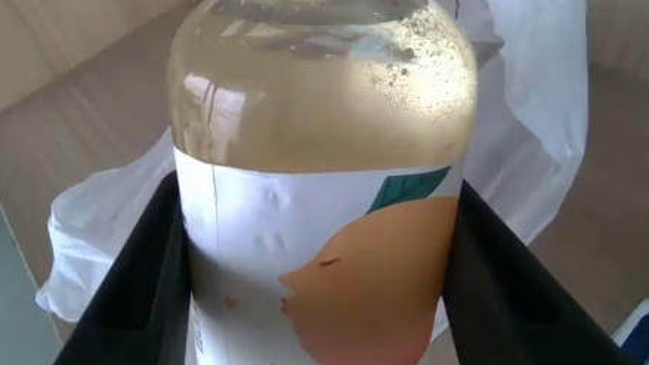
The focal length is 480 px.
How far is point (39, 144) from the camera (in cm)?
51.2
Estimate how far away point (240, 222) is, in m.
0.090
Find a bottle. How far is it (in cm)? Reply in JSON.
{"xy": [323, 65], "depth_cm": 8.0}
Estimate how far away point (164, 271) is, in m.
0.091
